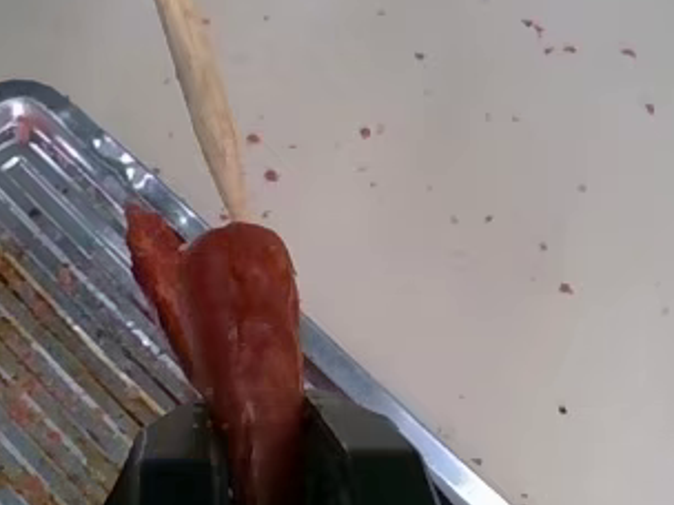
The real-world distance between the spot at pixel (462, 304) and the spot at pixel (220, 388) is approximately twenty centimetres.
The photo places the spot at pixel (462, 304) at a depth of twenty-eight centimetres.
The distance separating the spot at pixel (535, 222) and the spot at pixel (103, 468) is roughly sixteen centimetres.
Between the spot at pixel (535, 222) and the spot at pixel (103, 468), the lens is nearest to the spot at pixel (103, 468).
